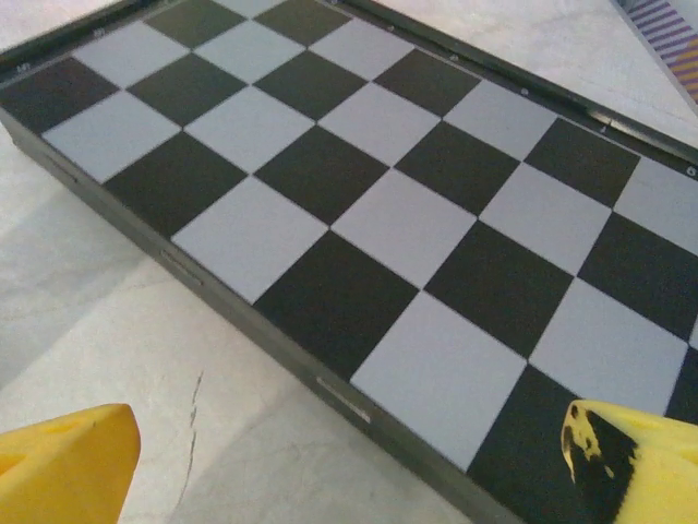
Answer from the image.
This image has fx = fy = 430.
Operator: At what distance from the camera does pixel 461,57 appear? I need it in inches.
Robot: 8.6 in.
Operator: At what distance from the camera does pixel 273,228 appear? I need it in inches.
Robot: 6.1 in.
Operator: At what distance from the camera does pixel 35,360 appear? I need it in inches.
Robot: 6.5 in.
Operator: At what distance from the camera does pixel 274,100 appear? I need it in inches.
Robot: 7.5 in.
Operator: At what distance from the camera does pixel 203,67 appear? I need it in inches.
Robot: 8.0 in.
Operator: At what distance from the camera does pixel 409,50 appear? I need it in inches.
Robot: 8.6 in.
